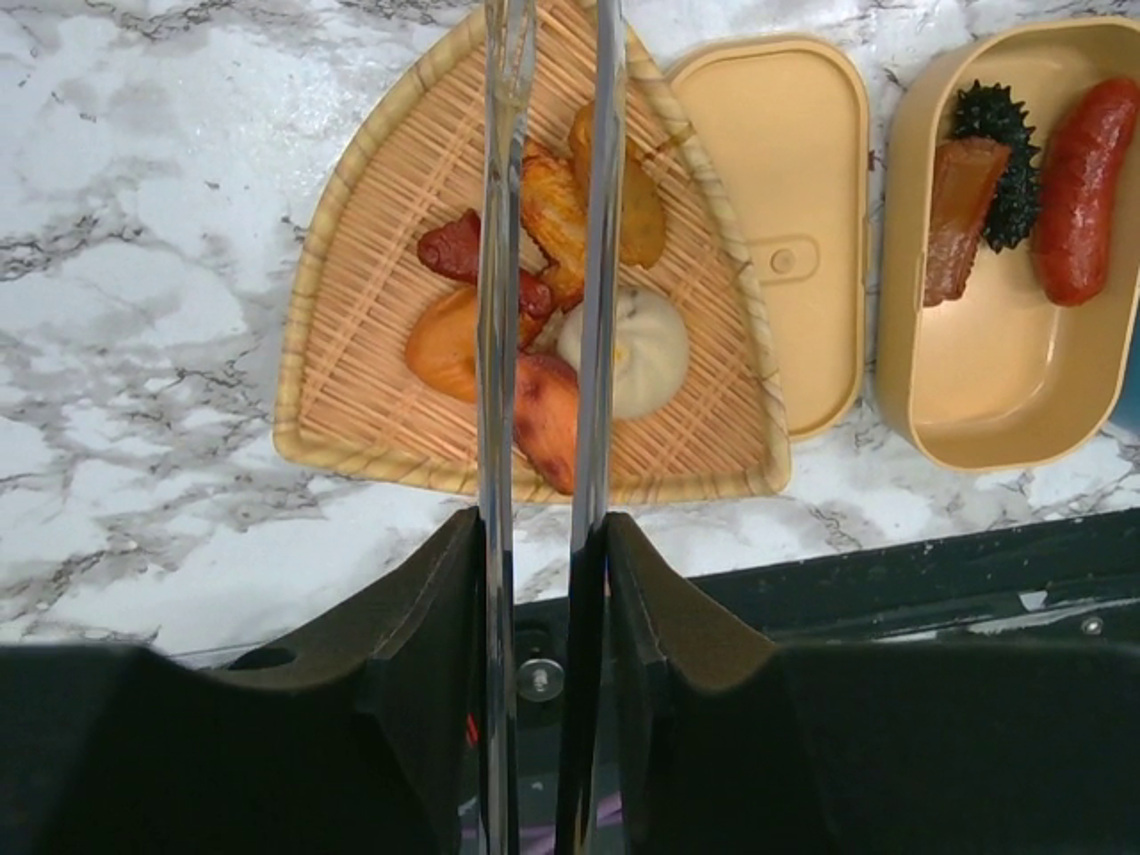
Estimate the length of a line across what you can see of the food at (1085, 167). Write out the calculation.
Real size ≈ 9.2 cm
Opposite edges: (1059, 303), (1102, 83)
Apparent size = √((1102 - 1059)² + (303 - 83)²) = 224 px
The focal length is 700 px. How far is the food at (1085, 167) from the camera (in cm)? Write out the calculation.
Distance = focal length × real size / apparent size = 700 × 9.2 / 224 = 28.7 cm
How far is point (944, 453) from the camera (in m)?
0.342
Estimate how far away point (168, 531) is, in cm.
36.5
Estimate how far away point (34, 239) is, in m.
0.309
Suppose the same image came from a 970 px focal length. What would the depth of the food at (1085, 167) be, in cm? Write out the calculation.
Distance = focal length × real size / apparent size = 970 × 9.2 / 224 = 39.8 cm
